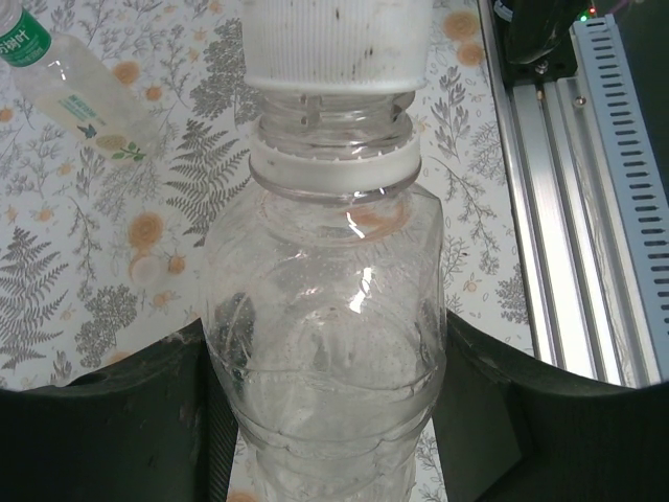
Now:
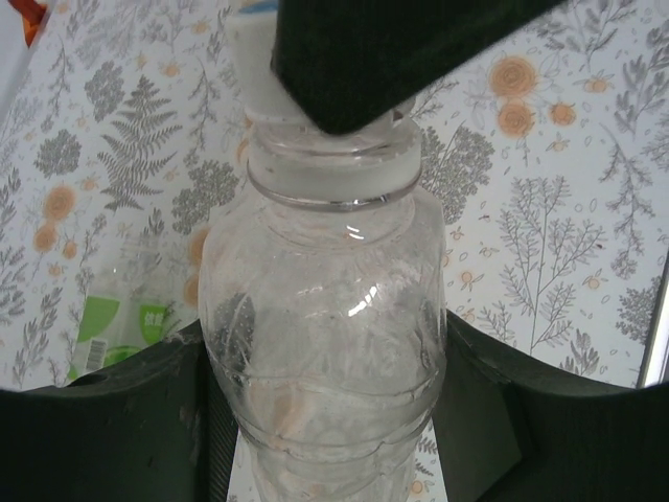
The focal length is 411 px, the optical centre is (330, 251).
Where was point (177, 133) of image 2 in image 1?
[64, 271]
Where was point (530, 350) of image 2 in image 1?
hidden
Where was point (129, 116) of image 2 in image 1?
[10, 269]
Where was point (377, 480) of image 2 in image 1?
on the gripper
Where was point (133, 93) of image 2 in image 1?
[9, 247]
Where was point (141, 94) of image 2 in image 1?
[19, 245]
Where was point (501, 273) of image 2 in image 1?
hidden
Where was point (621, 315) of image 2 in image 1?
[502, 305]
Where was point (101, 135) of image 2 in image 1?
out of view
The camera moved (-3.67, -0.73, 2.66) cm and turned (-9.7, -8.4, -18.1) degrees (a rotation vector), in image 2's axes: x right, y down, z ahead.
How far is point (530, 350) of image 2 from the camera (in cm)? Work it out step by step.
In image 1: hidden, so can't triangulate
Depth ~ 32.3 cm
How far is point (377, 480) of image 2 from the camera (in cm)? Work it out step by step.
In image 1: it moves with the camera, so can't triangulate
Depth ~ 10.0 cm
